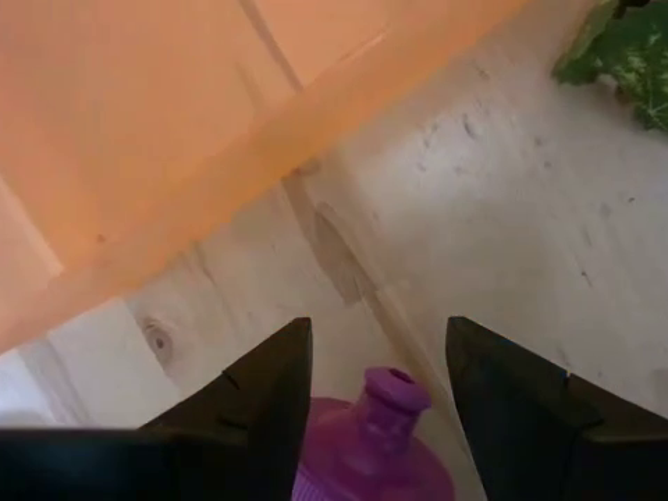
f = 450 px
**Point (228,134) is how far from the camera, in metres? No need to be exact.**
Approx. 0.15 m.

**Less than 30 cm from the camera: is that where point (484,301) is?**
Yes.

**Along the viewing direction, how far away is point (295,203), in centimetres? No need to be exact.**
Approx. 14 cm.

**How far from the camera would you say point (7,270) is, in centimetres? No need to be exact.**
Approx. 16 cm.

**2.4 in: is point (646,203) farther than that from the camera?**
Yes.

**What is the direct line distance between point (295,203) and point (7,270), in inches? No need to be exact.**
Approx. 4 in.

